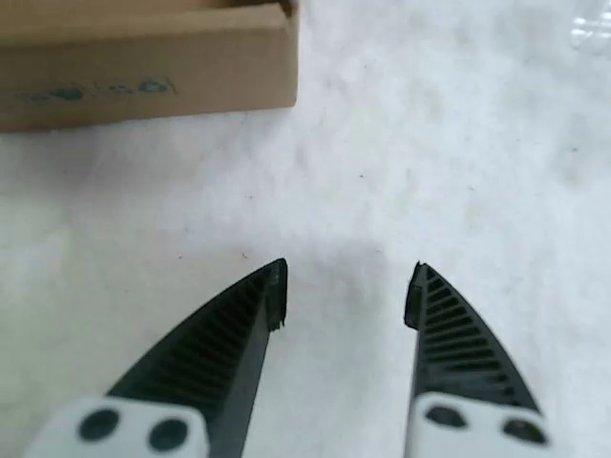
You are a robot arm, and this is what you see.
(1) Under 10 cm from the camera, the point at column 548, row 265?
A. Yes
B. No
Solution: B. No
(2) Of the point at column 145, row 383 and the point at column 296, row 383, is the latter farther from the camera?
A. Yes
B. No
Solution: A. Yes
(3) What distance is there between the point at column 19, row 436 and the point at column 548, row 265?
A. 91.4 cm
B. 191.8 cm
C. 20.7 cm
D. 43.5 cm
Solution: C. 20.7 cm
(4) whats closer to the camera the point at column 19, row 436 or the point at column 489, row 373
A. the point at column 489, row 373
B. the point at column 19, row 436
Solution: A. the point at column 489, row 373
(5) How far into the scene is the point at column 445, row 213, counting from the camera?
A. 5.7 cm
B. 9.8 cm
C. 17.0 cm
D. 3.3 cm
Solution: C. 17.0 cm
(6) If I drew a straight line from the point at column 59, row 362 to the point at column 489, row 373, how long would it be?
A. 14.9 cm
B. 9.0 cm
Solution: A. 14.9 cm
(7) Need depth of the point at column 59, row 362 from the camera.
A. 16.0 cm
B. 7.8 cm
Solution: A. 16.0 cm
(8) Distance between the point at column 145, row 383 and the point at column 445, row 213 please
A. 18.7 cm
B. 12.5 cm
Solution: B. 12.5 cm
